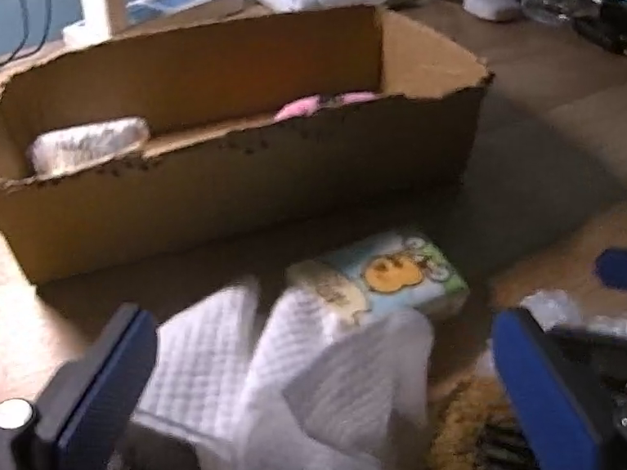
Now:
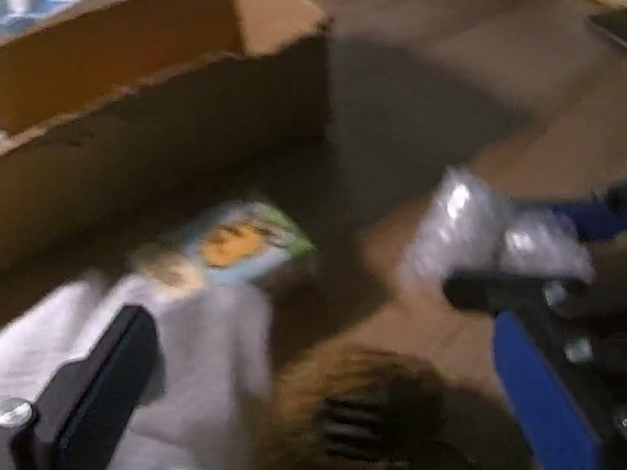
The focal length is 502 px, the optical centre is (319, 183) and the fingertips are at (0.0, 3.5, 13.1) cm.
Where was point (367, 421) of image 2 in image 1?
[519, 447]
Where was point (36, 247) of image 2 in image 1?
[174, 244]
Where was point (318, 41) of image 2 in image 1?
[478, 92]
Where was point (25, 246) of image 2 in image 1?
[164, 241]
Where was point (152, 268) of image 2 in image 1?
[313, 284]
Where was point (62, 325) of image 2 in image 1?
[235, 329]
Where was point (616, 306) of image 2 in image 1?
out of view
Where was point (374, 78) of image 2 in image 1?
[505, 131]
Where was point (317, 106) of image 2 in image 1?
[462, 152]
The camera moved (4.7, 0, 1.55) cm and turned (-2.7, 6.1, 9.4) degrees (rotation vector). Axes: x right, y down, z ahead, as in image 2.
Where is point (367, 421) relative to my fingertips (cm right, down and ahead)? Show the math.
In image 1: (519, 447)
Lens distortion: too large to triangulate
Depth by eye ≈ 12.8 cm
Right of the camera ≈ 1.3 cm
Down from the camera ≈ 6.6 cm
From the fingertips = (right, down, depth) − fingertips = (1.3, 6.6, 12.8) − (0.0, 3.5, 13.1) = (1.3, 3.1, -0.3) cm
Between the fingers? no
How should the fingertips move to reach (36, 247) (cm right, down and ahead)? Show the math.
In image 1: (174, 244)
Lens distortion: too large to triangulate
Depth by eye ≈ 21.2 cm
Right of the camera ≈ -13.6 cm
Down from the camera ≈ 3.1 cm
From the fingertips = (right, down, depth) − fingertips = (-13.6, 3.1, 21.2) − (0.0, 3.5, 13.1) = (-13.6, -0.4, 8.1) cm
Between the fingers? no
